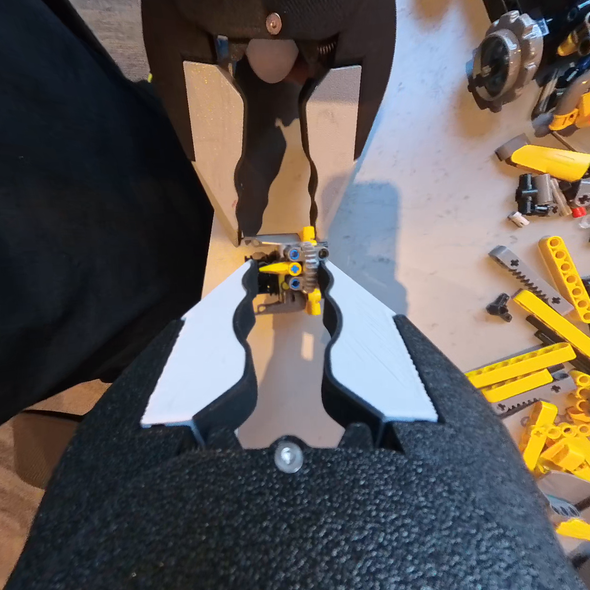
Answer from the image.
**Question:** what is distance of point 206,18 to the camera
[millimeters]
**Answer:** About 93 mm from the camera.

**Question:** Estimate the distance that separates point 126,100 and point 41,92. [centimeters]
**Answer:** Around 6.6 cm, point to point.

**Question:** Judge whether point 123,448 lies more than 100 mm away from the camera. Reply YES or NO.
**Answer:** NO

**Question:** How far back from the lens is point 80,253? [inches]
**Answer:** About 7.0 in from the camera.

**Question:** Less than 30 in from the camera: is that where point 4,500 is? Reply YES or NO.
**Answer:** NO

